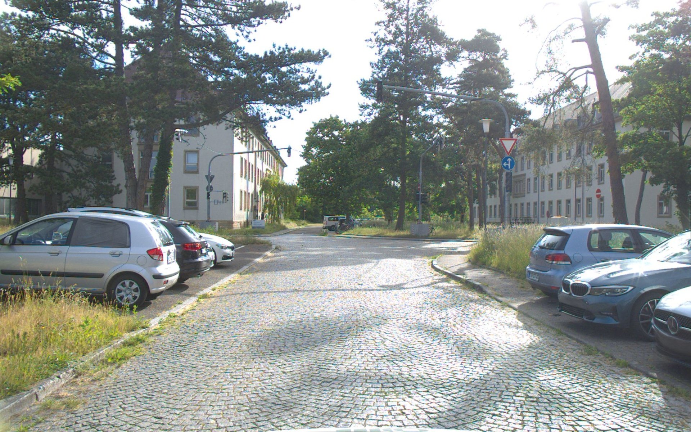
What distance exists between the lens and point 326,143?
221 feet

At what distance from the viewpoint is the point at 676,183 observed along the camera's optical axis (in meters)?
34.3

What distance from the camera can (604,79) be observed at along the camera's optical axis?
28747 millimetres

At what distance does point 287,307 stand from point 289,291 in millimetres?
2426

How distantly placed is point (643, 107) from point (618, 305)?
3311cm

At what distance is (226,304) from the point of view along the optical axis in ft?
36.0

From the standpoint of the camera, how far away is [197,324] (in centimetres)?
886

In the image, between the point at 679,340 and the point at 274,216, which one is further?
the point at 274,216

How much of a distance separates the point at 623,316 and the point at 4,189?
52.1m

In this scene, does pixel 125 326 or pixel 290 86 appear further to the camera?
pixel 290 86

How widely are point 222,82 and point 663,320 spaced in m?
22.3

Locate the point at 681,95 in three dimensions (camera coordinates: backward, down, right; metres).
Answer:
(-33.90, -6.48, 19.28)

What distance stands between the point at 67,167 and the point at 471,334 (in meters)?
50.3

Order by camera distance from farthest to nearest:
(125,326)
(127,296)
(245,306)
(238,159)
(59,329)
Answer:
1. (238,159)
2. (245,306)
3. (127,296)
4. (125,326)
5. (59,329)

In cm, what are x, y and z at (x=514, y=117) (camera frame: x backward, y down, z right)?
(-4513, -707, 1272)

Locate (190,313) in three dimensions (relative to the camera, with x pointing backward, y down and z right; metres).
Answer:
(-10.07, 1.67, -2.79)

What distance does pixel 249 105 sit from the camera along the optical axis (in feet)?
92.7

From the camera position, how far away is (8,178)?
156 feet

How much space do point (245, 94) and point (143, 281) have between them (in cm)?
1877

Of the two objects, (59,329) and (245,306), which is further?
(245,306)

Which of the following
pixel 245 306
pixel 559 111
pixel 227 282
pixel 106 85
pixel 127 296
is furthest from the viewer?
pixel 559 111

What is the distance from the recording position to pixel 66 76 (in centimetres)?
2625

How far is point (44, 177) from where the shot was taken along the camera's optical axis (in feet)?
158
